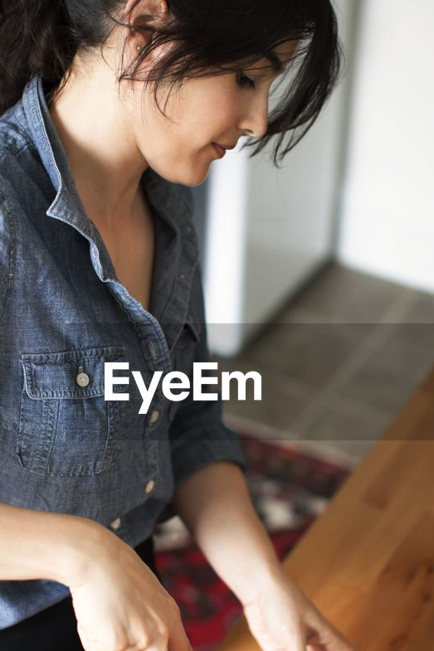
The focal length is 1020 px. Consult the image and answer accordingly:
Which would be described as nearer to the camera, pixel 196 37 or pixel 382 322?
pixel 196 37

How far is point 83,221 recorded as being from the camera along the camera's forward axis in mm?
816

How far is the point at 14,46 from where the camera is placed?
2.90ft

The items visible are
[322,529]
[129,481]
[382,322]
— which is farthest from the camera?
[382,322]

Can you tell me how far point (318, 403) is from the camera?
2.67 metres

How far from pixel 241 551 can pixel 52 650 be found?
0.21 m

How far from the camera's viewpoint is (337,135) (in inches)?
122

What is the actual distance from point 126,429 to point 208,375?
20cm

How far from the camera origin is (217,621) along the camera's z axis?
195 centimetres

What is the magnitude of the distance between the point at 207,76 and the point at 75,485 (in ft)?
1.19

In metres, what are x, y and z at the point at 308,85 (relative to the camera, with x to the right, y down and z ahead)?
(0.08, -0.21, 0.89)

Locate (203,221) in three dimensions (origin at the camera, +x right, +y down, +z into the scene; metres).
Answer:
(-0.03, -0.27, 2.62)

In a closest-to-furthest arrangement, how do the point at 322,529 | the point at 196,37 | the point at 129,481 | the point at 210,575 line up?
the point at 196,37 < the point at 129,481 < the point at 322,529 < the point at 210,575

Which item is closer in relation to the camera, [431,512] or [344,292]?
[431,512]

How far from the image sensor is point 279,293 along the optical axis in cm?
299

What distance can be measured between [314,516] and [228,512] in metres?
1.25

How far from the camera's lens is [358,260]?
3318 millimetres

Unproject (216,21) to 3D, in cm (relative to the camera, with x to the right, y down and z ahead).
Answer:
(0, -22, 76)

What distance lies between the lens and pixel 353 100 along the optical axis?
122 inches

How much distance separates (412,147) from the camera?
3116 millimetres

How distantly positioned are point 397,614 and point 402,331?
203 centimetres

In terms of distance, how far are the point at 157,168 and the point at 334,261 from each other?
2512 millimetres

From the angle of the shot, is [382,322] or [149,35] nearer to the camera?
[149,35]
